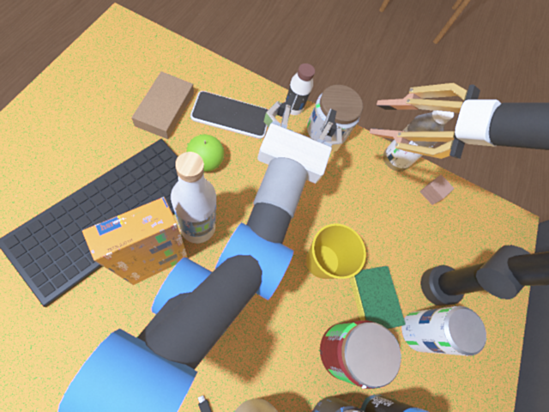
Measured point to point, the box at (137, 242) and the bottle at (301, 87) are 16.5 inches apart.
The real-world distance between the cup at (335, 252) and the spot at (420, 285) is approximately 6.6 inches.
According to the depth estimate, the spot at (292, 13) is 75.1 inches from the camera.
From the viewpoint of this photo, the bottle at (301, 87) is 24.7 inches away.
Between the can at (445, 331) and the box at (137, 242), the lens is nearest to the box.
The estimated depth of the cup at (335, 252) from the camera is 23.7 inches.
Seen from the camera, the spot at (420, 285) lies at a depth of 24.0 inches.
